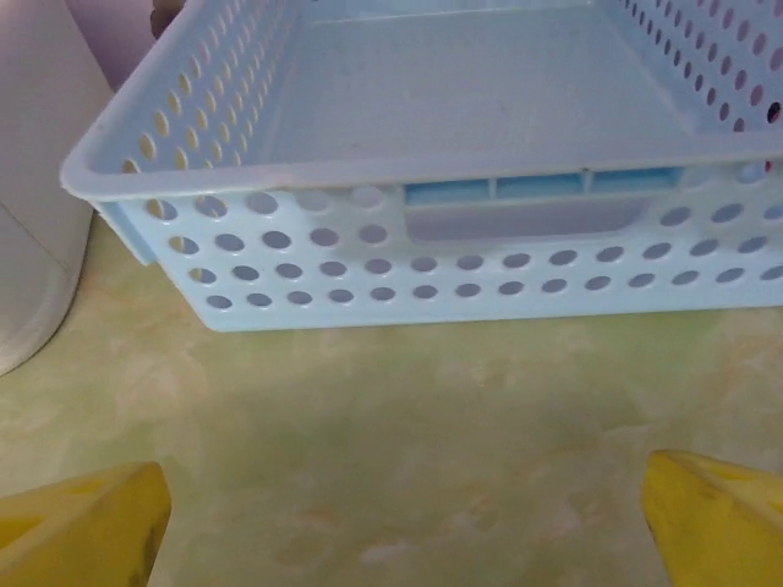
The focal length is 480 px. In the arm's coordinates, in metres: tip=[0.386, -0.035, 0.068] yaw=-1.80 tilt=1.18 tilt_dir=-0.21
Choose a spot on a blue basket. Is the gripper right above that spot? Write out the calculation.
Blue basket: at (357, 170)
Where the gripper would land: (419, 557)
Offset right in the image ~ -0.008 m
Offset up in the image ~ 0.065 m
Image right, in the arm's axes = (cos(yaw), sin(yaw)) = (cos(-1.80), sin(-1.80)) = (-0.227, -0.974)
Image up, in the arm's axes = (-sin(yaw), cos(yaw)) = (0.974, -0.227)
Move = offset right * image right + offset up * image up = -0.008 * (-0.227, -0.974) + 0.065 * (0.974, -0.227) = (0.065, -0.007) m
Target = tip + move = (0.386, -0.035) + (0.065, -0.007) = (0.451, -0.042) m
Distance to move = sqrt(0.065**2 + (-0.007)**2) = 0.065 m
Lined up (within 0.02 m)? 0.065 >= 0.02, so no
